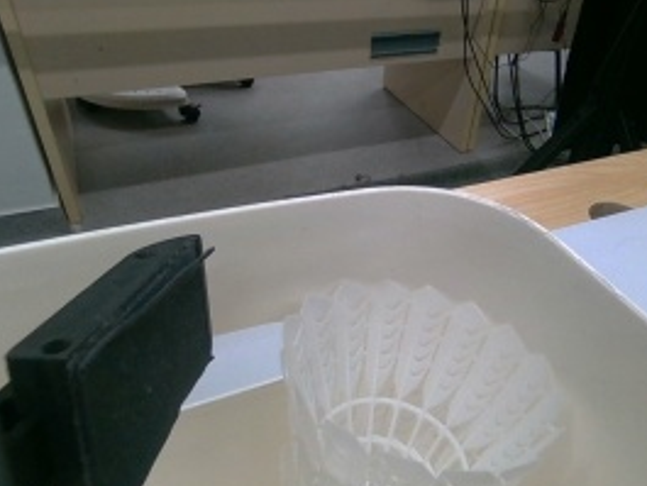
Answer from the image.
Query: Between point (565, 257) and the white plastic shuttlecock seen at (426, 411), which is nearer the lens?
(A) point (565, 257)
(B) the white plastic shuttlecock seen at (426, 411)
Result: A
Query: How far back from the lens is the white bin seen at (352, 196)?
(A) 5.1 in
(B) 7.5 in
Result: A
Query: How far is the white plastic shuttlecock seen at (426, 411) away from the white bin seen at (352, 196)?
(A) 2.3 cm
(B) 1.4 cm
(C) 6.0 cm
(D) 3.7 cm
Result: C
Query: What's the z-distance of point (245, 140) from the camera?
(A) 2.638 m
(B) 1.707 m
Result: B
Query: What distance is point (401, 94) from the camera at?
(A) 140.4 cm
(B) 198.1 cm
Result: B
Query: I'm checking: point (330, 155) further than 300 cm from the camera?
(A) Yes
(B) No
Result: B
